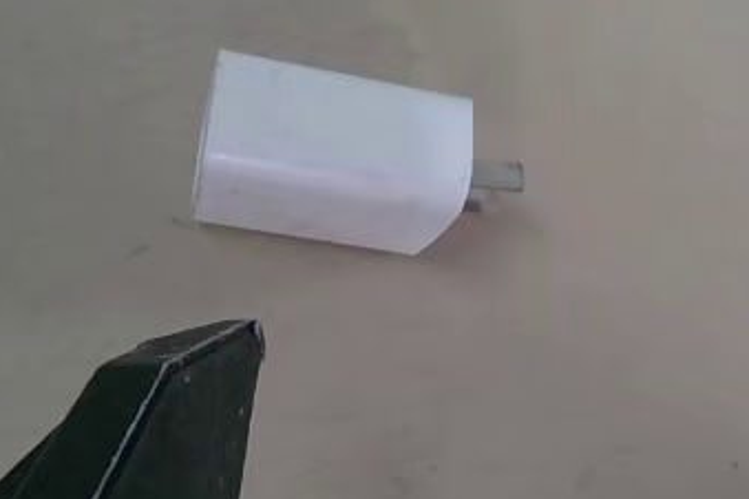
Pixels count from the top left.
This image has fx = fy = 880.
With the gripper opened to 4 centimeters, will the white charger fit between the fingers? yes
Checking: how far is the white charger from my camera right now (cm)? 14.2 centimeters
